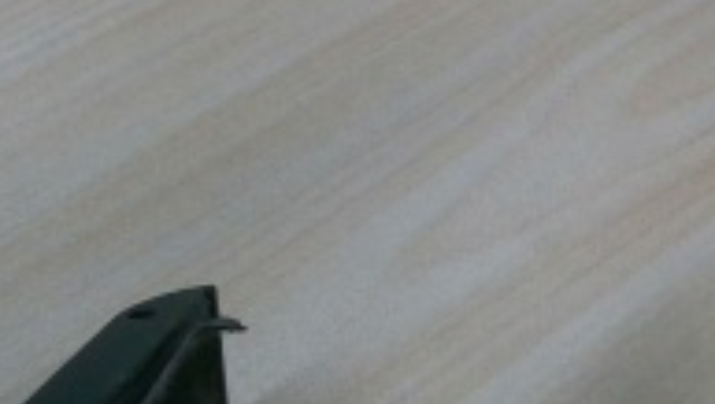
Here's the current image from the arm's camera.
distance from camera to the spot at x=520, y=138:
13.7 cm
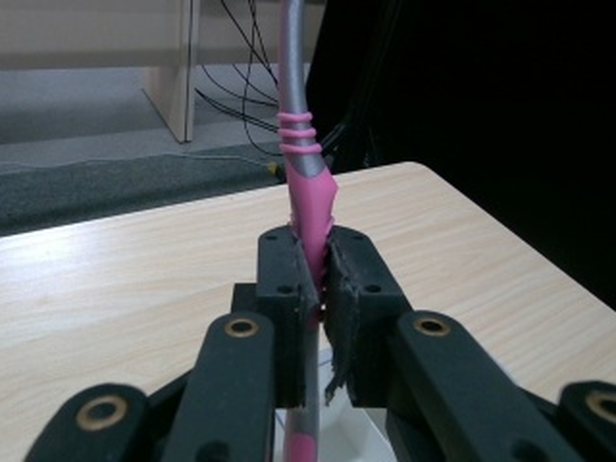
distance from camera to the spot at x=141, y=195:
143.3 cm
